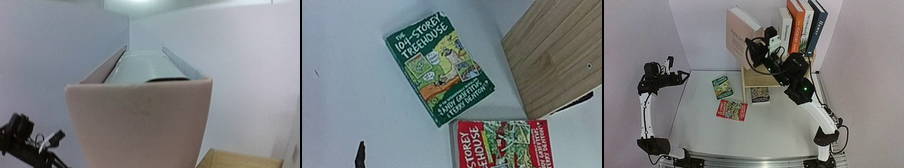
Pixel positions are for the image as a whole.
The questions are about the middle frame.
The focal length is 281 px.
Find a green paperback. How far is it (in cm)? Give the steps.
Location: (440, 68)
Endpoints: (413, 24), (467, 107)
Size in pixels = √((467 - 413)² + (107 - 24)²) = 99 px
Real size ≈ 19.4 cm
Distance from the camera = focal length × real size / size in pixels = 281 × 19.4 / 99 = 55.1 cm
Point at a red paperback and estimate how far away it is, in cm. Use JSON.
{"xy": [503, 155], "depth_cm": 49.5}
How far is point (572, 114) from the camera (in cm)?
63.1
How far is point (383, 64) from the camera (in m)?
0.505
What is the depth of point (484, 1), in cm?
69.6
